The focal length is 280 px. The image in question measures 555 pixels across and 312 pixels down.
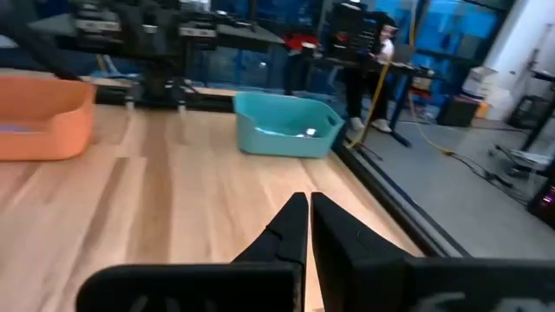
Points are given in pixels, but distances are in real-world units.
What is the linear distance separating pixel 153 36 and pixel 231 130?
0.266 meters

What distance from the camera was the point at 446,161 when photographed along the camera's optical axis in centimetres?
294.4

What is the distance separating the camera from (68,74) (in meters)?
0.560

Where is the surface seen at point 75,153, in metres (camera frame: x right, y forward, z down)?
(-0.311, 0.417, -0.005)

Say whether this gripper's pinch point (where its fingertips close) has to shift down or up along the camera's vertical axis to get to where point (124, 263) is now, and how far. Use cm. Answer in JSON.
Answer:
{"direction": "down", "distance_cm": 9.0}

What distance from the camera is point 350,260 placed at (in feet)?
0.197

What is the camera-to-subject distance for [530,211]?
233.6cm

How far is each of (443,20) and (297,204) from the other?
530.5 cm

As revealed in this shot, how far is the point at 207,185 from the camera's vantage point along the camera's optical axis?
42.6 centimetres

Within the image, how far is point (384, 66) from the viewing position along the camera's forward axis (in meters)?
2.462

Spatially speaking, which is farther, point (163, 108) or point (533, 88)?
point (533, 88)

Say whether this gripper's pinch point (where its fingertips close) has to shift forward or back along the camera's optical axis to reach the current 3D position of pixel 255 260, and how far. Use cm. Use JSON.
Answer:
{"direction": "back", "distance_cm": 5.1}

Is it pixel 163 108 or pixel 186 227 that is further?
pixel 163 108

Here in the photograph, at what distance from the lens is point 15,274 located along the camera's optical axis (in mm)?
254

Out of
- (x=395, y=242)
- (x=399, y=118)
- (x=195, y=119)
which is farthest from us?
(x=399, y=118)

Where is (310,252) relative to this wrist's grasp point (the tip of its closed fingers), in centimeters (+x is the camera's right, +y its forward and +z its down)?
(2.2, 22.5, 9.5)

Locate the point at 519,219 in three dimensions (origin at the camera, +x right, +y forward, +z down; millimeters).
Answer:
(1866, 2198, 495)

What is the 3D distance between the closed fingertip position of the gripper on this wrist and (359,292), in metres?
0.054

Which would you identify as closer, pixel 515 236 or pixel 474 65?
pixel 515 236

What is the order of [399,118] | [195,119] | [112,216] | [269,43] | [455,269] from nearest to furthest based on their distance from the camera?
1. [455,269]
2. [112,216]
3. [195,119]
4. [269,43]
5. [399,118]

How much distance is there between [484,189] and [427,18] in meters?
2.951

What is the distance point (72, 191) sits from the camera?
1.170 ft

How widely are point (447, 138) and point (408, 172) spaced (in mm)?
1454

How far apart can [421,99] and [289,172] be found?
14.522ft

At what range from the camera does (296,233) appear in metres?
0.070

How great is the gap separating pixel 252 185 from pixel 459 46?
5.348 meters

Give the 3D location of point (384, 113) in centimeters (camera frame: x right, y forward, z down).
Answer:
(118.2, 325.5, -50.0)
